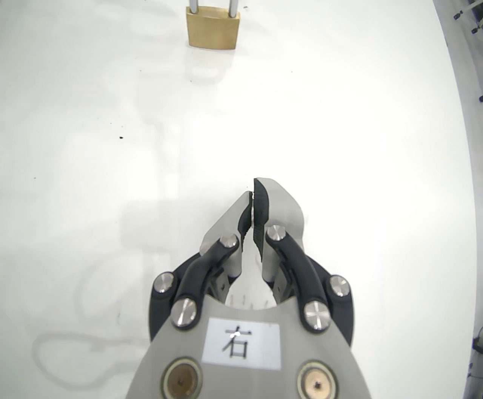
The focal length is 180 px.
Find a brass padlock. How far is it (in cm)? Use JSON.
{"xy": [212, 32], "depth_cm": 15.3}
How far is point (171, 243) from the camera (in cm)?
14.0
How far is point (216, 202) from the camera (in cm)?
15.2
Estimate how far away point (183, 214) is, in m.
0.145
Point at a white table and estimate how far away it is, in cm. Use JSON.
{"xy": [357, 112], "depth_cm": 19.5}
